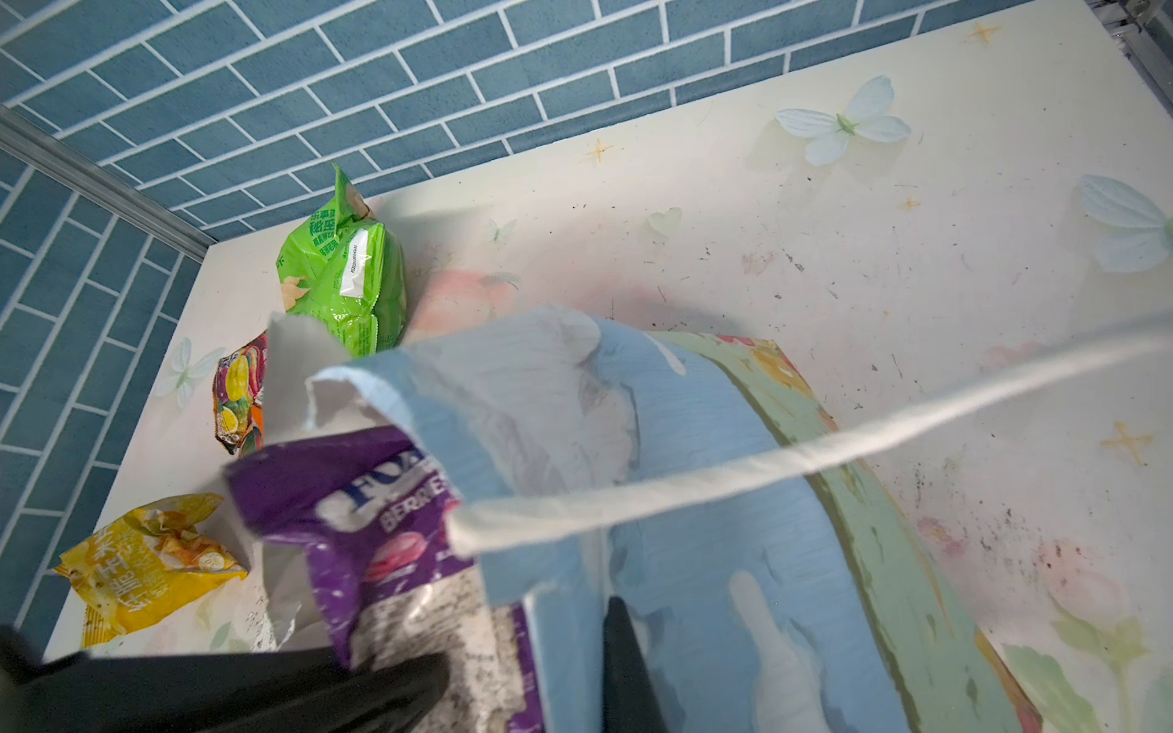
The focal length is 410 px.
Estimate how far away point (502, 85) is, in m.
0.475
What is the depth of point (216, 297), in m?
0.615
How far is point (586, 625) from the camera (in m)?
0.077
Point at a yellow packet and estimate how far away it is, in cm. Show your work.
Pixel: (144, 566)
Endpoints: (127, 513), (177, 609)
Span in the image = √((177 - 127)² + (609 - 513)²) = 108 px
Physical span ≈ 9.6 cm
Depth = focal length × physical span / span in the image = 410 × 9.6 / 108 = 36.4 cm
